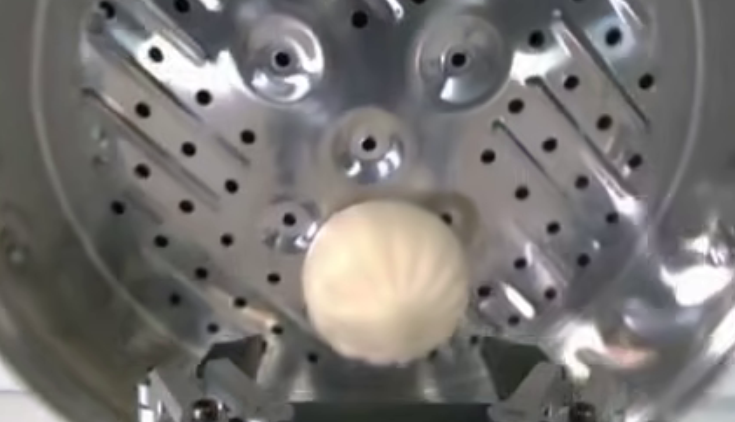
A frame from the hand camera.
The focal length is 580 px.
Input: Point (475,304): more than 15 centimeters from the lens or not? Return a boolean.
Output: true
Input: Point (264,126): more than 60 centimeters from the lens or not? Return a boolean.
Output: false
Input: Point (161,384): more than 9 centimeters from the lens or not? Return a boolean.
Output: true
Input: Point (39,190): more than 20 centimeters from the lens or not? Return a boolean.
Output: true
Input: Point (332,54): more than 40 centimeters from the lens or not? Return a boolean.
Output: false
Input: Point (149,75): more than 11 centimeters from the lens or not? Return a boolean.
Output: true
